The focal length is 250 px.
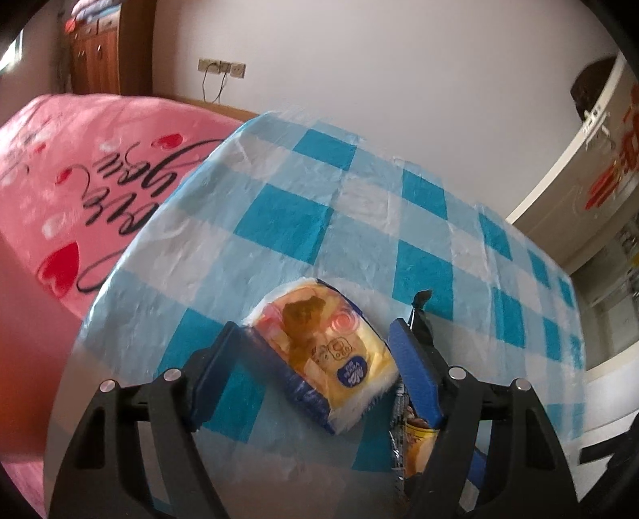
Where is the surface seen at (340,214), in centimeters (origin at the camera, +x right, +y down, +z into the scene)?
(1.6, -3.5, 18.7)

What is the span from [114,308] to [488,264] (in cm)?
31.3

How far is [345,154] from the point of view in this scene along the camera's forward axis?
0.235m

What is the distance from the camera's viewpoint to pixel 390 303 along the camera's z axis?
15.7 cm

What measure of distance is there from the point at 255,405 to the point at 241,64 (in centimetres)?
151.9

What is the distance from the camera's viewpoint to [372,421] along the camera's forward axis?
0.113 m

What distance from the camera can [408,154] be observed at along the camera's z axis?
1.185 m

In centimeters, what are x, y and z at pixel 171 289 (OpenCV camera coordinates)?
(-8.4, 1.7, 12.2)

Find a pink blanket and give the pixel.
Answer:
(77,190)

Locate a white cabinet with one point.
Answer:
[580, 166]

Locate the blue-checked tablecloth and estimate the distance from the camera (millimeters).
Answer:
[303,222], 173 millimeters

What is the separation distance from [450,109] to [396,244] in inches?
45.69

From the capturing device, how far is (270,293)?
0.455ft

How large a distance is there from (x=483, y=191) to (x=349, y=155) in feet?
4.362

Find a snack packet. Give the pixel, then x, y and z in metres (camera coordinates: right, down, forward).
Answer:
(415,423), at (0.053, 0.090, 0.107)

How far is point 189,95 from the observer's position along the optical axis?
47.76 inches

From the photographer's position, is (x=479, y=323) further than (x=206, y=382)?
Yes

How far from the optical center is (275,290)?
140 millimetres

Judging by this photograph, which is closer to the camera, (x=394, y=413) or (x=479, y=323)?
(x=394, y=413)

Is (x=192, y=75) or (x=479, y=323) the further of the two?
(x=192, y=75)

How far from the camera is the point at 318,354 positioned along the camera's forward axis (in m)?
0.116
